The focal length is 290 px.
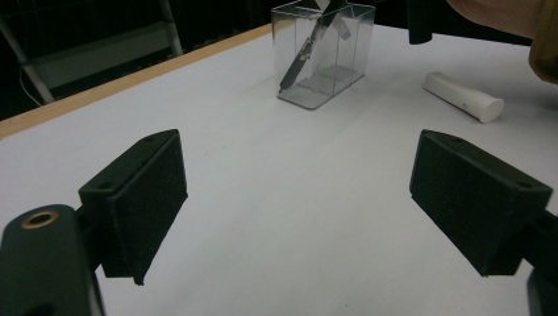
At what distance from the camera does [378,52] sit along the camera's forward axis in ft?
1.51

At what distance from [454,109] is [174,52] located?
1.86 metres

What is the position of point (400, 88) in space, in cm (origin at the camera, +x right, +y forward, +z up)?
(15.4, 36.1, 8.8)

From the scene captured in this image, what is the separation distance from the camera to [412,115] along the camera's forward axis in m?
0.31

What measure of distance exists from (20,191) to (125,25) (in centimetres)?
182.9

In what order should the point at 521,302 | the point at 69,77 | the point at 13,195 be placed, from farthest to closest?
1. the point at 69,77
2. the point at 13,195
3. the point at 521,302

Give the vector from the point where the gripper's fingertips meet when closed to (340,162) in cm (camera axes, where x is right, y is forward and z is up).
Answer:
(4.6, 14.9, -0.2)

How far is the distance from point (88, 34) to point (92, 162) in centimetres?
176.9

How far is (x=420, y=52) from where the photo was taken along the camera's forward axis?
17.64 inches

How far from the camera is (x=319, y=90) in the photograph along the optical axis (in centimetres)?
32.3

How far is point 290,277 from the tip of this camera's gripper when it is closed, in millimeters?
99

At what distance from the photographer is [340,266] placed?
0.18 metres

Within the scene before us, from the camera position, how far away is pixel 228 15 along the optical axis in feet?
6.96

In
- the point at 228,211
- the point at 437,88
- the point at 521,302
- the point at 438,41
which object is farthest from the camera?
the point at 438,41

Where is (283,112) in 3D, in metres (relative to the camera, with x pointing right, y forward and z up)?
(0.005, 0.333, 0.053)

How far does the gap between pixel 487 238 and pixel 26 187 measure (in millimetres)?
335

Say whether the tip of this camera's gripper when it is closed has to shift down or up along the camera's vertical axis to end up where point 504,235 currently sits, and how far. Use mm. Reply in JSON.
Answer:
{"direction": "down", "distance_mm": 17}

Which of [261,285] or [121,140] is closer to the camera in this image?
[261,285]

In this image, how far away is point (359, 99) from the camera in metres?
0.35

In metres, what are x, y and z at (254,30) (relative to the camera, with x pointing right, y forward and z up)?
(-0.055, 0.646, 0.288)

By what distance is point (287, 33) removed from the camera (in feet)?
0.98

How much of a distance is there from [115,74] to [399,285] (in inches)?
77.33

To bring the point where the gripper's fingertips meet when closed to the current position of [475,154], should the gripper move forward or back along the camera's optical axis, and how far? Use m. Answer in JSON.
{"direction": "back", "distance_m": 0.029}

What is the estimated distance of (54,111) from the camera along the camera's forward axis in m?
0.40

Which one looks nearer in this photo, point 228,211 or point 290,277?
point 290,277

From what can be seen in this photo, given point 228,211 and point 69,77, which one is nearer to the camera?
point 228,211

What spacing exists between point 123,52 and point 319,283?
1877 millimetres
